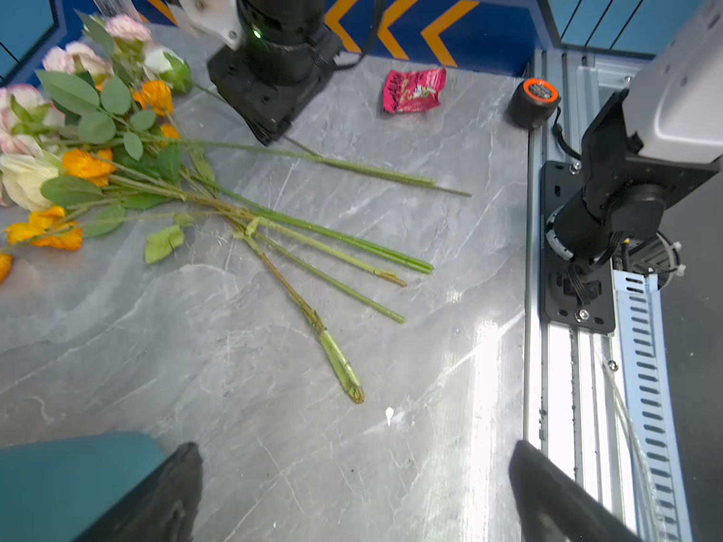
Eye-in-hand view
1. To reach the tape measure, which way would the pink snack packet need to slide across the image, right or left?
right
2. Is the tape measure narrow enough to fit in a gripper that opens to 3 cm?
nope
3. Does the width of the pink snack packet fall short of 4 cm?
nope
